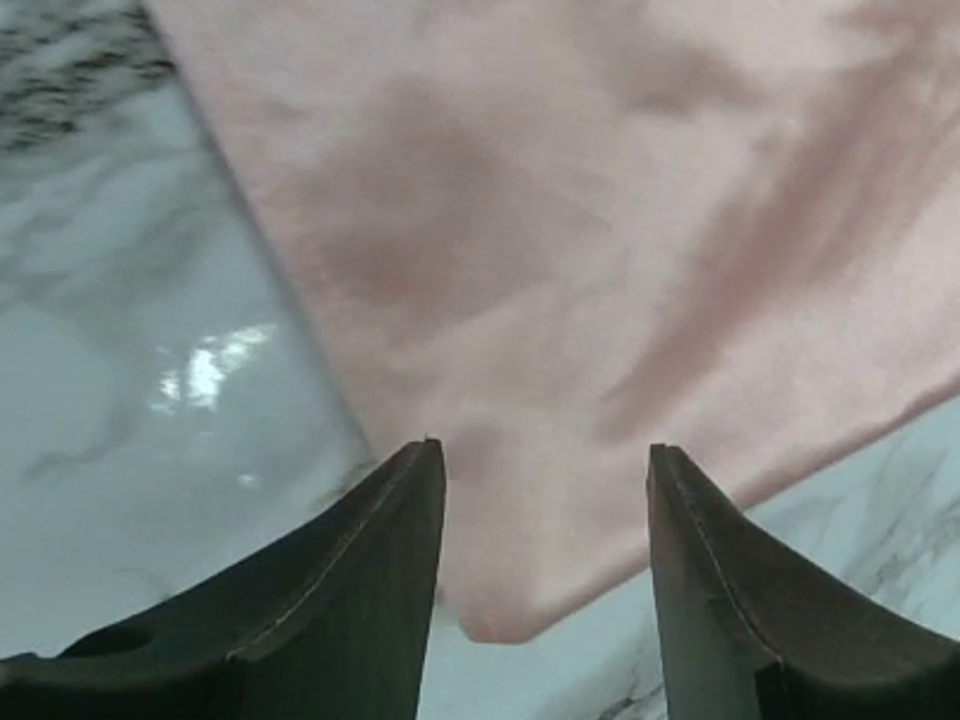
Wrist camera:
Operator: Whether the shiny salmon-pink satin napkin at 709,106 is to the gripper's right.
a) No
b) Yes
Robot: b) Yes
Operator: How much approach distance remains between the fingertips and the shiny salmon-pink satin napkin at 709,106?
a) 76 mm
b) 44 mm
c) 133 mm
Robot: a) 76 mm
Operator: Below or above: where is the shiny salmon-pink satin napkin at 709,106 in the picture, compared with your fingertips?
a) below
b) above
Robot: b) above
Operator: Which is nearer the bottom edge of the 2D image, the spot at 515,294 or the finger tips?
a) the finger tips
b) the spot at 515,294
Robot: a) the finger tips
